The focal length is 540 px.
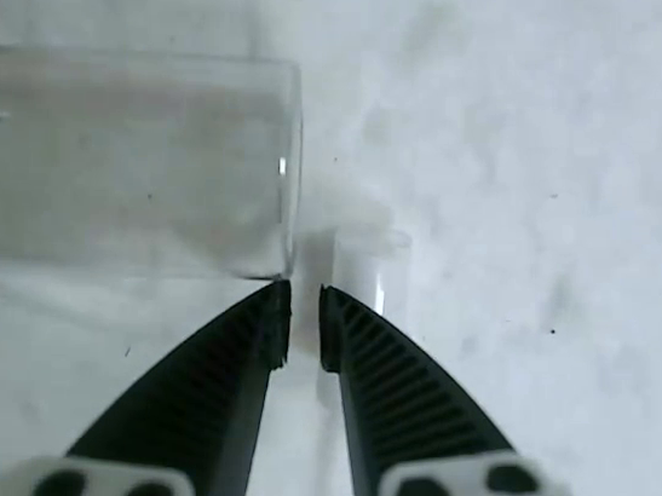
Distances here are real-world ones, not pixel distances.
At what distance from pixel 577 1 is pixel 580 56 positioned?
12 mm

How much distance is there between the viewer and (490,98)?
12.5 cm

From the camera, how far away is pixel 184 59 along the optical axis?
120 millimetres

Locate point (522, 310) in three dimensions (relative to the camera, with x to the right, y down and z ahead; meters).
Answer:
(0.050, 0.016, 0.142)

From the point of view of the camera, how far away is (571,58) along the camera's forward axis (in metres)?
0.124

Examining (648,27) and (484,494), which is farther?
(648,27)

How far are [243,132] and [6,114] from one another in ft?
0.173

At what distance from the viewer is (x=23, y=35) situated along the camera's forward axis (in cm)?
11.8

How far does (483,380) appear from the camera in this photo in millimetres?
148

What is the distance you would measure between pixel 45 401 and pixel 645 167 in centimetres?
16.4

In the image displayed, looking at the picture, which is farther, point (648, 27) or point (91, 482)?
point (648, 27)

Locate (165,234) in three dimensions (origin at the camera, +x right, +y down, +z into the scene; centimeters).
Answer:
(-4.0, -0.3, 13.3)

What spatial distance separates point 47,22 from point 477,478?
12.2 cm

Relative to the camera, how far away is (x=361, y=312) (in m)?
0.122

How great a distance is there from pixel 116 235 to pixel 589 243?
117 mm

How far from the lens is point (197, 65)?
12.0 centimetres

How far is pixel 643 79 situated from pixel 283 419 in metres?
0.123

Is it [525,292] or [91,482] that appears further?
[525,292]

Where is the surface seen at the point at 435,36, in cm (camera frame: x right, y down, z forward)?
(2.3, -4.7, 12.1)

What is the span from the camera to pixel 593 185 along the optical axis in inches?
5.21

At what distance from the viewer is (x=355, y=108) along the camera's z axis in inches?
4.92
